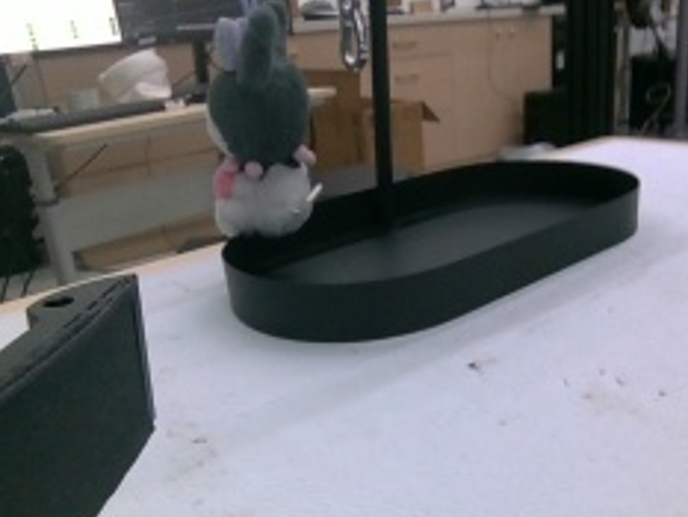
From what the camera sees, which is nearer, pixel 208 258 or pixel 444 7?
pixel 208 258

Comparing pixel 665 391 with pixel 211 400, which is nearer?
pixel 665 391

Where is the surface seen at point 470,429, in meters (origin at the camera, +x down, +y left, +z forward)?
(0.061, -0.045, 0.224)

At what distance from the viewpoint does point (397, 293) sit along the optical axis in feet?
0.967

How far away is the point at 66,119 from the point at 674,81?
3.352m

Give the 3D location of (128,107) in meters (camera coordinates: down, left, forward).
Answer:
(-0.360, 0.511, 1.568)

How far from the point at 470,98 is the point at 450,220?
9.715 feet

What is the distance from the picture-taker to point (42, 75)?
2.239 metres

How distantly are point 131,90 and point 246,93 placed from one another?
5.033ft

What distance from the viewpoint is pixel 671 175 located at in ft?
1.770

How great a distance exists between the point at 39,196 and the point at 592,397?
1.687m

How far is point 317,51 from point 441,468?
267.2 cm

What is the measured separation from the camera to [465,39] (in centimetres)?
316.2

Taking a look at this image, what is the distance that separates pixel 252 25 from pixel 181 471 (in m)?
0.213

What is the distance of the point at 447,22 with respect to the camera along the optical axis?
3.078m

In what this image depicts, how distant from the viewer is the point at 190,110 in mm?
1539

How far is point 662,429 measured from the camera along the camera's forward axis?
0.692 feet

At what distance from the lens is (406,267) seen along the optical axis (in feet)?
1.266

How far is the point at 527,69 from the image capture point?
345.0 centimetres

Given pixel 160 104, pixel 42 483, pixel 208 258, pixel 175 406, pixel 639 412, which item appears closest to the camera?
pixel 42 483

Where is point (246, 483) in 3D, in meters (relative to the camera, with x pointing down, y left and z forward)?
(0.073, 0.031, 0.210)

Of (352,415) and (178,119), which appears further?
(178,119)

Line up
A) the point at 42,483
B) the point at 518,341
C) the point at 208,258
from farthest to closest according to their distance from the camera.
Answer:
1. the point at 208,258
2. the point at 518,341
3. the point at 42,483
